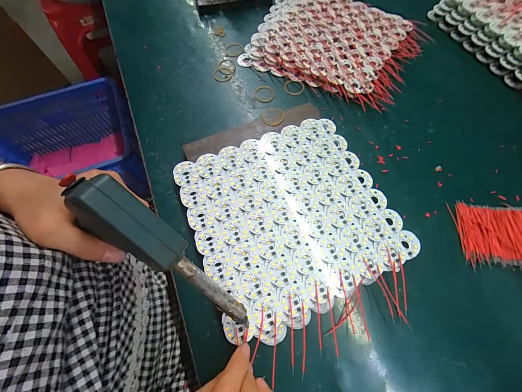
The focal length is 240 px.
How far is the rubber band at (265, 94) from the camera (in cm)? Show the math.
Opposite edges: (254, 94), (274, 94)
Actual size ≈ 3.2 cm
Apparent size = 274 - 254 = 20 px
Distance = focal length * actual size / apparent size = 240 * 3.2 / 20 = 38.4 cm
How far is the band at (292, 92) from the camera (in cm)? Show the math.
Opposite edges: (283, 87), (304, 87)
Actual size ≈ 3.4 cm
Apparent size = 304 - 283 = 21 px
Distance = focal length * actual size / apparent size = 240 * 3.4 / 21 = 38.9 cm
